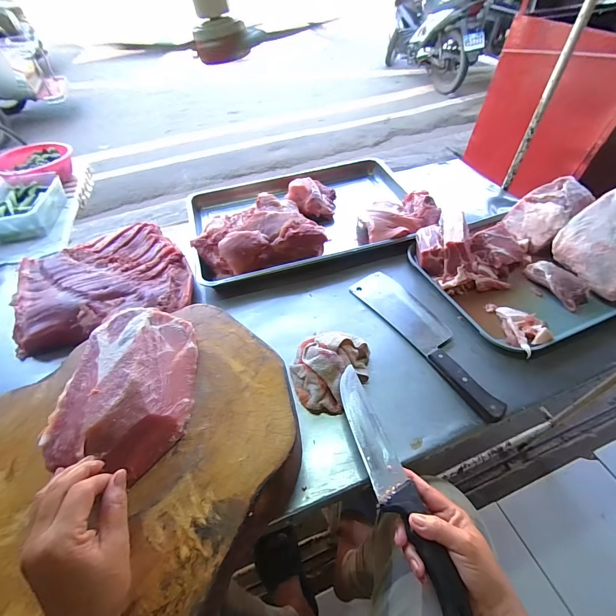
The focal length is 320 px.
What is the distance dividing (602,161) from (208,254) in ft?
5.149

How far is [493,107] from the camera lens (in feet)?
4.935

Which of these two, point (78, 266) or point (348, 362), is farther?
point (78, 266)

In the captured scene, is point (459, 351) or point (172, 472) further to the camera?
point (459, 351)

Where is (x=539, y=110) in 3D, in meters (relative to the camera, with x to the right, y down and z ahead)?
(0.578, -0.493, 0.794)

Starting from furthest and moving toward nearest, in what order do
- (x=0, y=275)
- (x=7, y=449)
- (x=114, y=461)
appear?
1. (x=0, y=275)
2. (x=7, y=449)
3. (x=114, y=461)

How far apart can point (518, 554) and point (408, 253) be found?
3.110ft

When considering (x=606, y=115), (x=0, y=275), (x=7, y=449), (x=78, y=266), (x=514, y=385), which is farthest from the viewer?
(x=606, y=115)

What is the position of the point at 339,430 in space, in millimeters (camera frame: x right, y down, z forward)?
(49, 195, 506)

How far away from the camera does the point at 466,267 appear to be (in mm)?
658

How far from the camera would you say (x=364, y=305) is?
0.660 meters

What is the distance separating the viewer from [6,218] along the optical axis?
0.855 meters

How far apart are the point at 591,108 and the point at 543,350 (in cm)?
113.1

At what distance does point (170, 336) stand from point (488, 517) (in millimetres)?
1109

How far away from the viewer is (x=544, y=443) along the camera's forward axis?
1182mm

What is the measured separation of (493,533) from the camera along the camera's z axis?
97.5 centimetres

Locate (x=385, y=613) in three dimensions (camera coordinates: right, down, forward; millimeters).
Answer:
(96, 382, 399)

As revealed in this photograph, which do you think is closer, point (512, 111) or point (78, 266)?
point (78, 266)

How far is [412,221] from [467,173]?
424mm

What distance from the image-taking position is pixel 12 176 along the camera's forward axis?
970 millimetres

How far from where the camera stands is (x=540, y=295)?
64.6 cm

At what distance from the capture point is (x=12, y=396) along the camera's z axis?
45.6 cm

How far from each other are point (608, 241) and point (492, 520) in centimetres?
87.0
